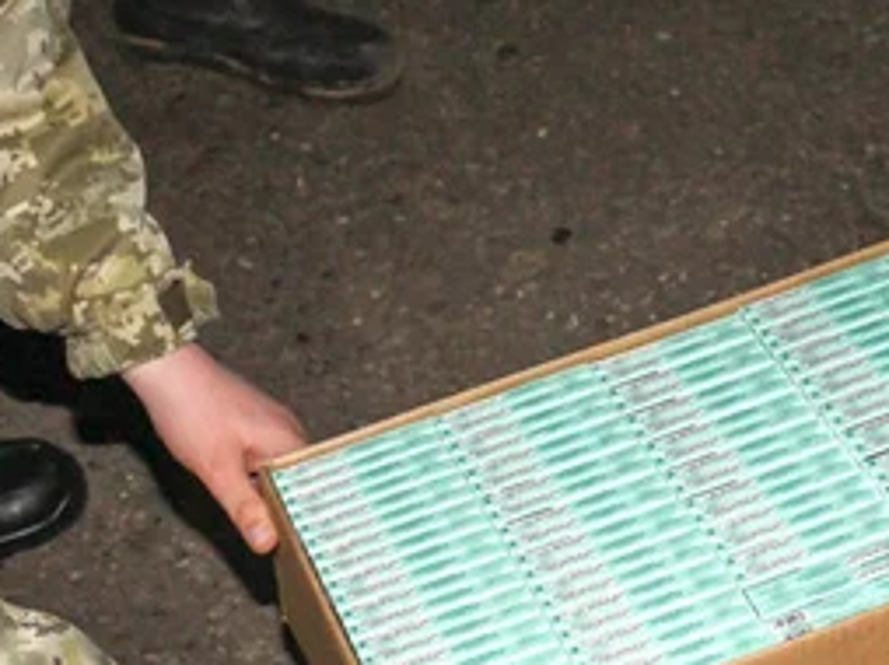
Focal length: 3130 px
Query: Find the distance between the boot sole at pixel (257, 75) and the camera. Reply in plain English.
Result: Its depth is about 2.69 meters.
